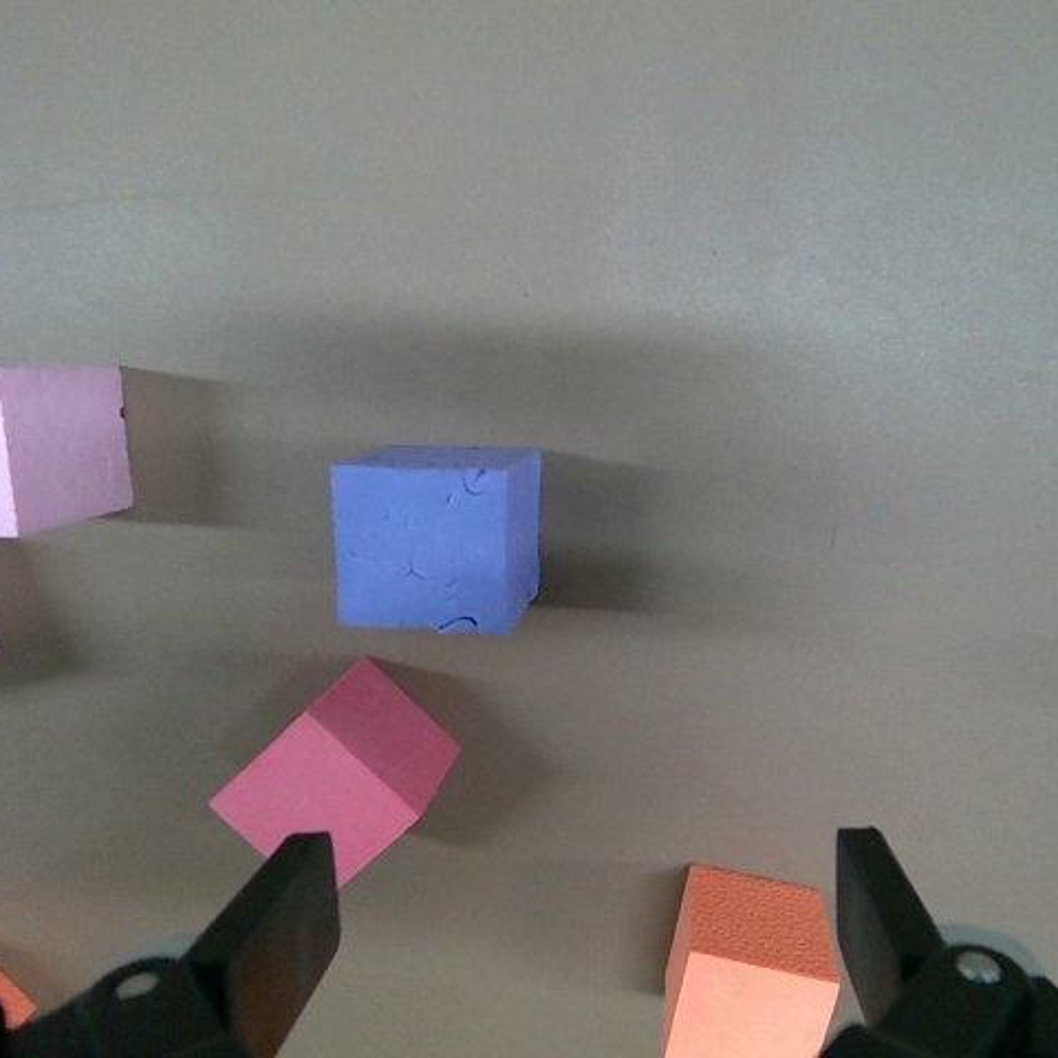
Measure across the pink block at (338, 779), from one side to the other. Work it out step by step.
Real size: about 5.7 cm
Edges: (290, 728), (394, 839)
Size in pixels = sqrt((394 - 290)^2 + (839 - 728)^2) = 152 px
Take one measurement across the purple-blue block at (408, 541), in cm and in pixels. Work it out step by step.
Real size: about 7.6 cm
Edges: (336, 541), (538, 541)
Size in pixels = 538 - 336 = 202 px
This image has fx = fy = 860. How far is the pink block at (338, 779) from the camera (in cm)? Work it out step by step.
Depth = focal length * real size / size in pixels = 860 * 5.7 / 152 = 32.2 cm
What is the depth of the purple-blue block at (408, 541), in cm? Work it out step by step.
Depth = focal length * real size / size in pixels = 860 * 7.6 / 202 = 32.4 cm
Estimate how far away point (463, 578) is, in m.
0.30
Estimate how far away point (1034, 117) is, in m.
0.31
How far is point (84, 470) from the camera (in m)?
0.33
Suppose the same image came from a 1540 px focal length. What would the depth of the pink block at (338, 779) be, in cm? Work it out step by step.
Depth = focal length * real size / size in pixels = 1540 * 5.7 / 152 = 57.8 cm
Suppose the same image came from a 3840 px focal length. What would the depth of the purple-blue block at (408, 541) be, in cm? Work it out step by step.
Depth = focal length * real size / size in pixels = 3840 * 7.6 / 202 = 144.5 cm
